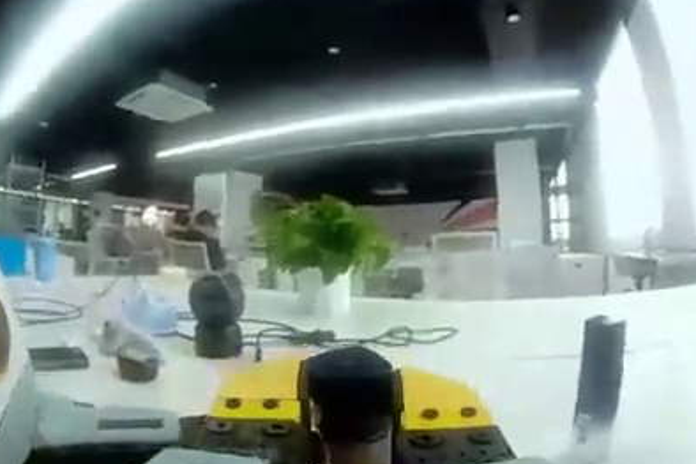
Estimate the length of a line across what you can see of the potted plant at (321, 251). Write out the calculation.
True size ≈ 23.1 cm
Endpoints: (294, 273), (368, 216)
Size in the image = sqrt((368 - 294)^2 + (273 - 216)^2) = 93 px
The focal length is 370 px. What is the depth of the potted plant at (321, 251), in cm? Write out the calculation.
Depth = focal length * true size / size in the image = 370 * 23.1 / 93 = 91.9 cm
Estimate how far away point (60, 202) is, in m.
3.788
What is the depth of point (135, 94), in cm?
323.3
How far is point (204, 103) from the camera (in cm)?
358.0
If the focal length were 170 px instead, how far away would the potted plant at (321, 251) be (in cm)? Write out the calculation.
Depth = focal length * true size / size in the image = 170 * 23.1 / 93 = 42.2 cm
